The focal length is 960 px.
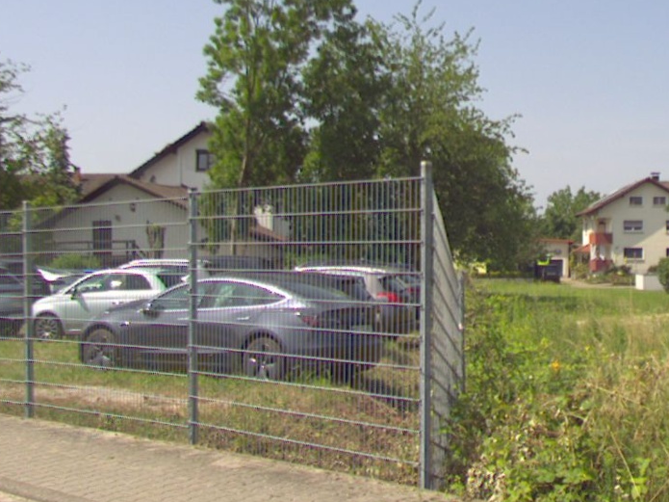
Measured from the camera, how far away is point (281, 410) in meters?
10.4

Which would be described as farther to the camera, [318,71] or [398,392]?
[318,71]

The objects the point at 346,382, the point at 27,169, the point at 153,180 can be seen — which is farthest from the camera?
the point at 153,180

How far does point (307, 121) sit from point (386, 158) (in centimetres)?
463

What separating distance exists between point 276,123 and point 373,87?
188 inches

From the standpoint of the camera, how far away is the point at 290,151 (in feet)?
157

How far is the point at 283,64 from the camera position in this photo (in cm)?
4691

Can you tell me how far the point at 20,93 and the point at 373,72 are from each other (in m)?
16.6

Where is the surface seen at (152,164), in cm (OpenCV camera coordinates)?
(-1110, -529, 6286)

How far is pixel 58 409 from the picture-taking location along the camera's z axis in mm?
10483

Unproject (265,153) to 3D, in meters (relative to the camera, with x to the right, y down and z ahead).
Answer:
(-3.01, -4.36, 45.34)

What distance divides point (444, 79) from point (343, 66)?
5493mm

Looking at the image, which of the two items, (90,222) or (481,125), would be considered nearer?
(481,125)

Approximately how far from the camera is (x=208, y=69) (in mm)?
41900

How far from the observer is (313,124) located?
4735cm

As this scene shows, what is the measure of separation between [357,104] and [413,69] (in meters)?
5.51

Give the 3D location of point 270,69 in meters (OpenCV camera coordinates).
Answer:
(-2.76, -8.18, 45.67)

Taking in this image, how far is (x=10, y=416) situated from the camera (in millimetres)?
9958

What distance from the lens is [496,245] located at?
47789mm

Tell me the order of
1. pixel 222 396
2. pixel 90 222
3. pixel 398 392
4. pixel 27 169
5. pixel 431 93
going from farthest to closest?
pixel 90 222, pixel 27 169, pixel 431 93, pixel 398 392, pixel 222 396

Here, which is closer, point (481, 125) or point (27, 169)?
point (481, 125)

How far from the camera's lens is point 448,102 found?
148ft

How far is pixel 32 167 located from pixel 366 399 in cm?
4257
